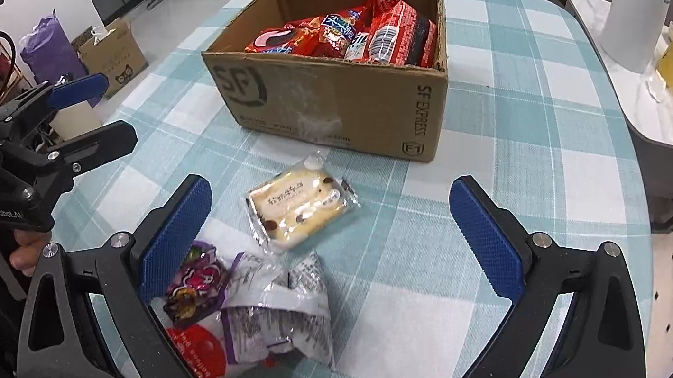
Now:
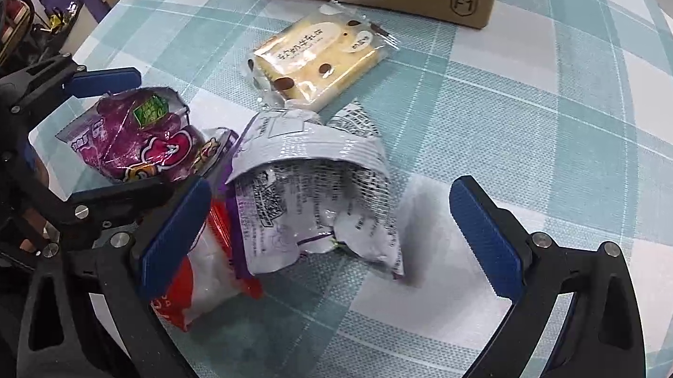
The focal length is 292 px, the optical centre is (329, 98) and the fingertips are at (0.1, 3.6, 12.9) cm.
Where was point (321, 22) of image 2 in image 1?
[303, 176]
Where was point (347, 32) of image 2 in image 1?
[321, 189]
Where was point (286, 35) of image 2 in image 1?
[274, 182]
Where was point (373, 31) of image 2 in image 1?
[342, 189]
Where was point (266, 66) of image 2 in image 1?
[259, 207]
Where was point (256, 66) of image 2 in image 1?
[251, 204]
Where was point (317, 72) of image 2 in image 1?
[295, 219]
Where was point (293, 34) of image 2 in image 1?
[280, 183]
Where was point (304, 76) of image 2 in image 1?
[286, 220]
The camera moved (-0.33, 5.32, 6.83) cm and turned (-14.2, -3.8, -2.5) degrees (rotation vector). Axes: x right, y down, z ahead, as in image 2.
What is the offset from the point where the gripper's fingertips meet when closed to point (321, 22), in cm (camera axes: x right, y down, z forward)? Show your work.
In image 1: (303, 176)
Lens distortion: small
Corrected for the turn = (303, 176) rotated by (14.2, 3.8, 2.5) degrees = (321, 101)
Parallax in y = 101 - 22 = 79 px
Pixels from centre = 101 - 98 = 3 px
Depth = (focal length * move down - pixels from centre * move ahead) / parallax = (292 * 5.32 - 3 * 6.83) / 79 = (1553.44 - 20.49) / 79 = 1532.95 / 79 = 19.4 cm
Right of the camera ~ -0.6 cm
Down from the camera ~ -5.2 cm
Offset = (right, down, depth) - fingertips = (-0.6, -5.2, 19.4) - (0.1, 3.6, 12.9) = (-0.7, -8.8, 6.5) cm
Between the fingers? no
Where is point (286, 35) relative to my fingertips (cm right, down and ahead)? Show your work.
In image 1: (274, 182)
Lens distortion: too large to triangulate
Depth by eye ~ 19.9 cm
Right of the camera = (x - centre x) * depth / focal length = (286 - 329) * 19.9 / 292 = -2.9 cm
Down from the camera = (y - centre y) * depth / focal length = (35 - 98) * 19.9 / 292 = -4.3 cm
Offset = (right, down, depth) - fingertips = (-2.9, -4.3, 19.9) - (0.1, 3.6, 12.9) = (-3.0, -7.9, 7.0) cm
Between the fingers? no
